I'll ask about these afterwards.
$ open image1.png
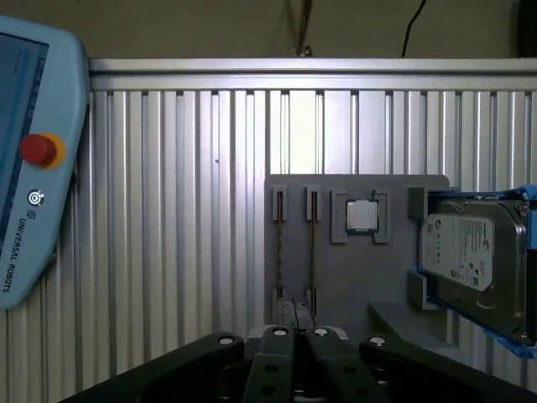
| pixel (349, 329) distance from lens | 14.6 in |
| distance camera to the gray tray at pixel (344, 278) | 14.6 in |
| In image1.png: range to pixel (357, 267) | 14.6 in |
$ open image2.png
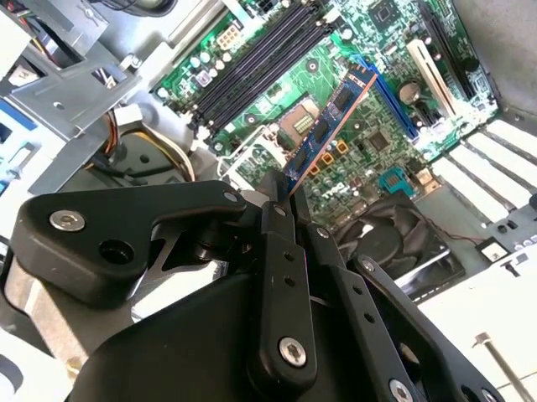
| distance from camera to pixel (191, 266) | 4.2 in |
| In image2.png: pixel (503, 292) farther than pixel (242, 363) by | 17.4 in |
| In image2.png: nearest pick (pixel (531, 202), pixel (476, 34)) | Pixel (531, 202) |
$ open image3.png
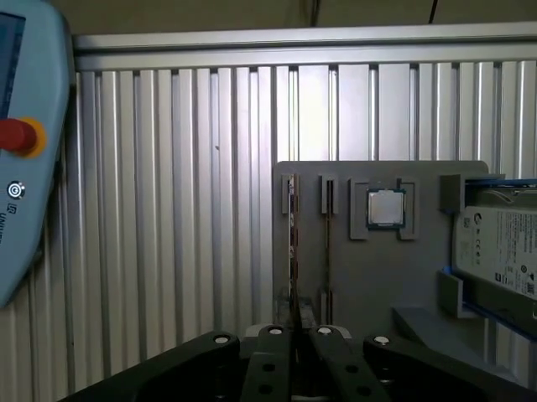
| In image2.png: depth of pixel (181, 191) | 3.9 in |
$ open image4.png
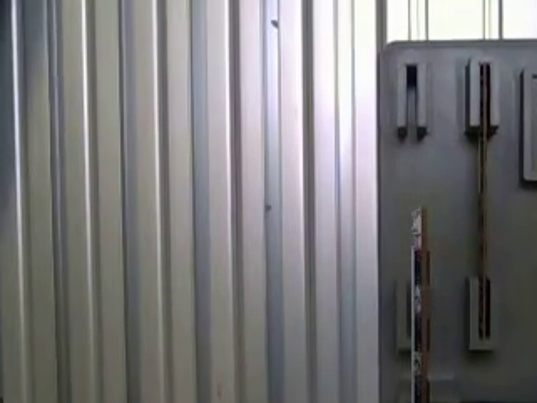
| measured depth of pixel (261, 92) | 14.4 in |
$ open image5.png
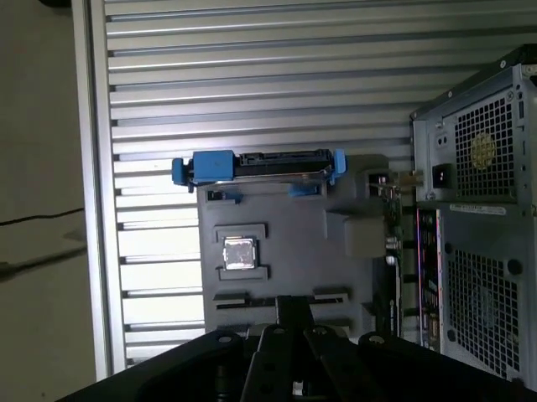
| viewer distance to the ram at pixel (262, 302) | 14.4 in |
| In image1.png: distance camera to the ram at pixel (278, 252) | 14.4 in |
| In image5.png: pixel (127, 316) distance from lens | 15.0 in |
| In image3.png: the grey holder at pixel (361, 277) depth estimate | 12.7 in |
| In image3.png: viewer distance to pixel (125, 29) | 13.4 in |
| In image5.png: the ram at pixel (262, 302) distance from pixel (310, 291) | 2.2 in |
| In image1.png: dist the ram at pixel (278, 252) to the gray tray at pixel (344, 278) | 3.1 in |
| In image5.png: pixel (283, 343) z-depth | 4.1 in |
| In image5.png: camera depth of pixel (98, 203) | 15.0 in |
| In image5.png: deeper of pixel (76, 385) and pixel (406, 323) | Pixel (76, 385) |
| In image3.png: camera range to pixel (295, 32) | 12.7 in |
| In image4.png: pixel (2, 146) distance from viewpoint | 15.4 in |
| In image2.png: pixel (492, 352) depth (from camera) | 23.7 in |
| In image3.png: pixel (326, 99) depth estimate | 12.7 in |
